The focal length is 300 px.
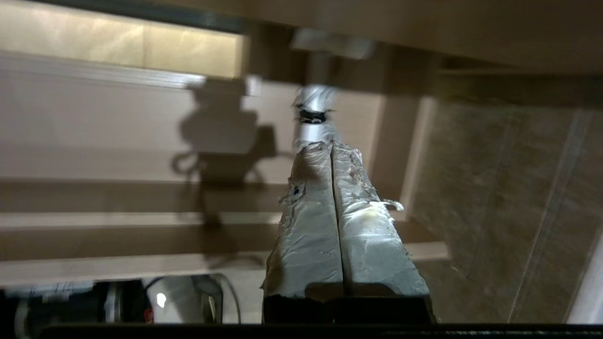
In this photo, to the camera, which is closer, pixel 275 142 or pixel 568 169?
pixel 568 169

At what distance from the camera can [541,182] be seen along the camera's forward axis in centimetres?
41.1

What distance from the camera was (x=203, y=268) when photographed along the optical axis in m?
0.392

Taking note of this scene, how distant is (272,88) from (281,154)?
0.123 m

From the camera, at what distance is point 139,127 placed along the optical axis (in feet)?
1.669

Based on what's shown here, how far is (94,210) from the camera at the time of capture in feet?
1.416

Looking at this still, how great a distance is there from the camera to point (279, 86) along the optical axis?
0.555 m

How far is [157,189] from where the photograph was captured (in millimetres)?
512

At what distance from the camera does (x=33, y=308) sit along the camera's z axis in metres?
0.558

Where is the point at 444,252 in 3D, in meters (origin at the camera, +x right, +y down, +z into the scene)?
(0.274, 0.156, 0.581)

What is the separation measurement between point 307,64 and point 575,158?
41.4cm

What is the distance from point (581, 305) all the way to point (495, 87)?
12.67 inches

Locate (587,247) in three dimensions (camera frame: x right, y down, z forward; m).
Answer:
(0.339, 0.091, 0.357)

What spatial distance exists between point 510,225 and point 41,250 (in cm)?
63.7

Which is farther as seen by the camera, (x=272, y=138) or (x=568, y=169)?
(x=272, y=138)

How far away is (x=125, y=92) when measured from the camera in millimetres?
492

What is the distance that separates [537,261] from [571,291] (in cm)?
4.9

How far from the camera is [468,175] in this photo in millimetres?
541

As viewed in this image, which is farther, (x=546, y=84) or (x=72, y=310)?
(x=72, y=310)

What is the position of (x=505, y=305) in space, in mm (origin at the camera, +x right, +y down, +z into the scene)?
(310, 206, 457)

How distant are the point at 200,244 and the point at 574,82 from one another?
52.2 cm
